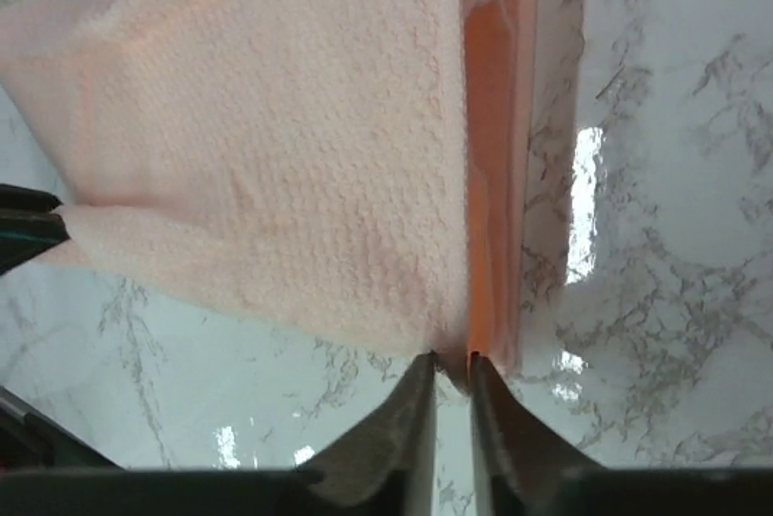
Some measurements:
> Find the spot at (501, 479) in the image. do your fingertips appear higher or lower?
higher
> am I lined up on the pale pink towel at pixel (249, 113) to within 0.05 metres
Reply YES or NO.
NO
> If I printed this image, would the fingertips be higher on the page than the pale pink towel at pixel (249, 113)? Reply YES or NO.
NO
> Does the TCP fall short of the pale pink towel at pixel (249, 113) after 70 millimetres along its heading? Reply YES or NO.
YES
